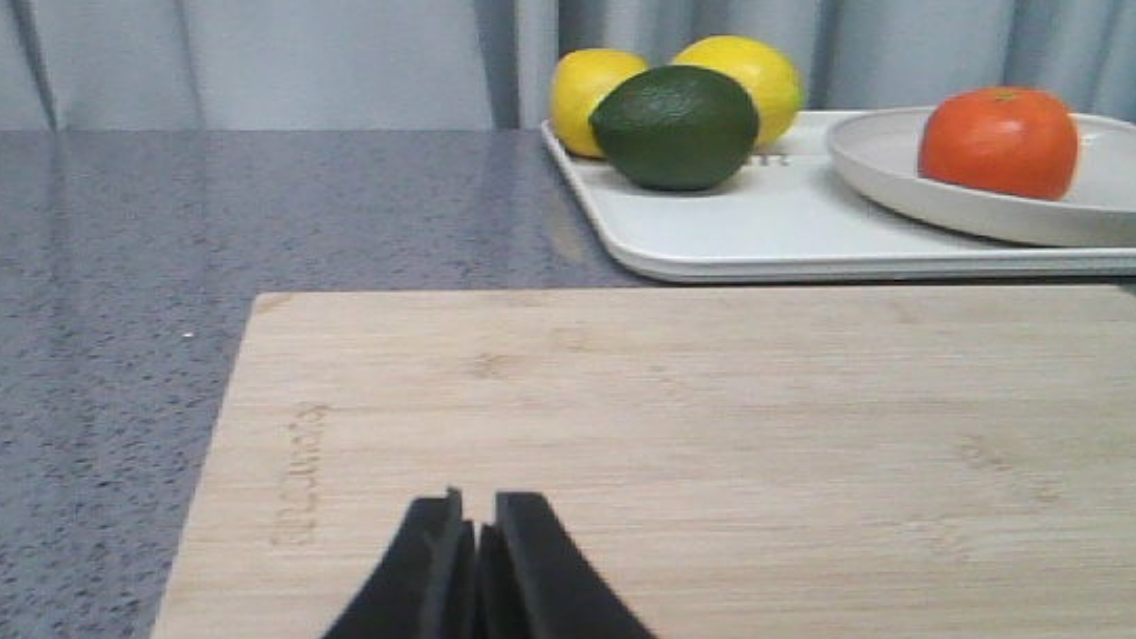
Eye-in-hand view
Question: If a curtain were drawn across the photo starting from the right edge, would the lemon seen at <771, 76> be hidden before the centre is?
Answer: yes

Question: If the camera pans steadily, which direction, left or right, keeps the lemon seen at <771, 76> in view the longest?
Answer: right

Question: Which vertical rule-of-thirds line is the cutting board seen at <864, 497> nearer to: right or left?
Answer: right

